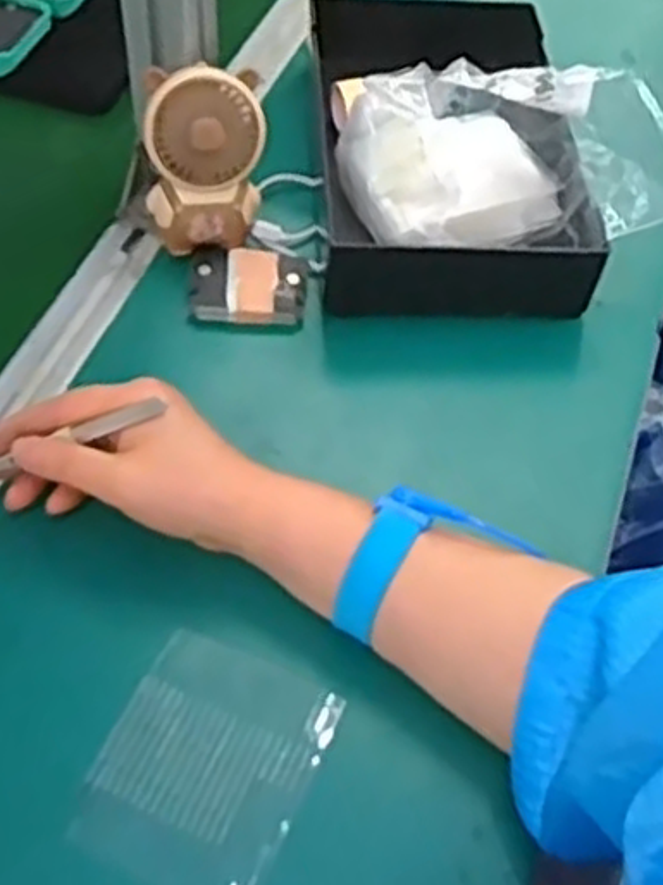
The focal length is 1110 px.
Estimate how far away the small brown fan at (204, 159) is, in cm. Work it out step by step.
Edge pixels: (202, 63), (202, 249)
Physical size ≈ 10.9 cm
Size in pixels = 249 − 63 = 186 px
Depth = focal length × physical size / size in pixels = 1110 × 10.9 / 186 = 65.0 cm
